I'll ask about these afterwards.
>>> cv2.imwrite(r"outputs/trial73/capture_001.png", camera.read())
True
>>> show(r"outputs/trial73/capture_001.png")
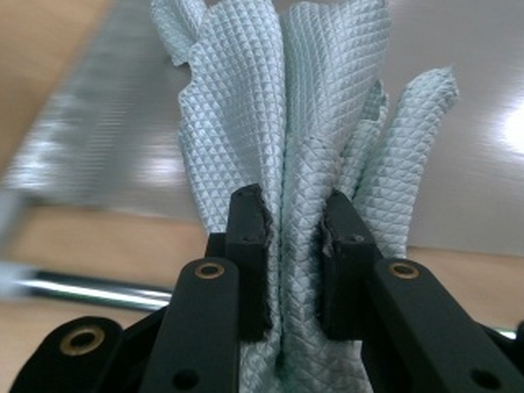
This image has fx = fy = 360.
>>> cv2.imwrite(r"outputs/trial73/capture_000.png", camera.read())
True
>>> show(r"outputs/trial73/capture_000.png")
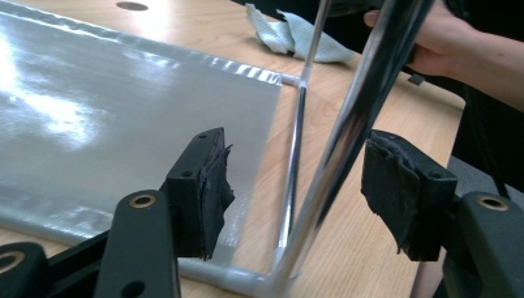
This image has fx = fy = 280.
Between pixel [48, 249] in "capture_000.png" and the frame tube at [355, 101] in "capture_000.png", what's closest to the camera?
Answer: the frame tube at [355, 101] in "capture_000.png"
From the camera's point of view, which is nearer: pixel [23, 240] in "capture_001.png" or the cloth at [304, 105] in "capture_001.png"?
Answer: the cloth at [304, 105] in "capture_001.png"
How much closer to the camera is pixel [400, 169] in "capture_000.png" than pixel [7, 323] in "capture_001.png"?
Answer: 24 millimeters
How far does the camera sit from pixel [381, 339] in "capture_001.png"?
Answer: 65 millimeters
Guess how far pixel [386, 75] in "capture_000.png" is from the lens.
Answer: 84 millimeters
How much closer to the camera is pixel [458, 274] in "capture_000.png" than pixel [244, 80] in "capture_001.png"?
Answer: 28 millimeters
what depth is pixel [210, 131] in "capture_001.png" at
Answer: 101 millimeters
